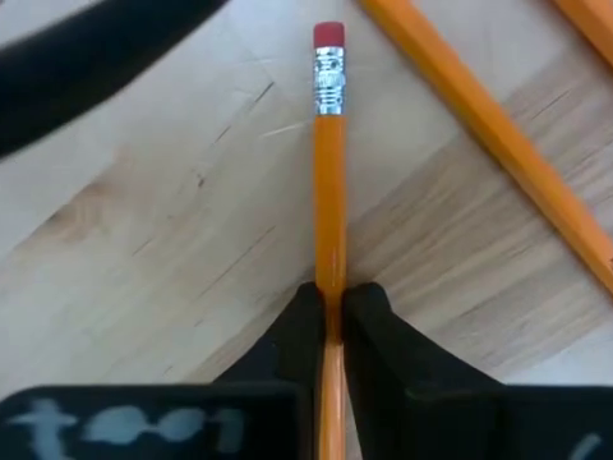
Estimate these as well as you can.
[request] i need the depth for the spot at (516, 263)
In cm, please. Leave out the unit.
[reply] 9.7
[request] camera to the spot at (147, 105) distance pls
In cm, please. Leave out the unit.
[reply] 9.2
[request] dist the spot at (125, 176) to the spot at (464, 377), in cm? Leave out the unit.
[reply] 8.2
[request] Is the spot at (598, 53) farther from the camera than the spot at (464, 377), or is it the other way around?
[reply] spot at (598, 53)
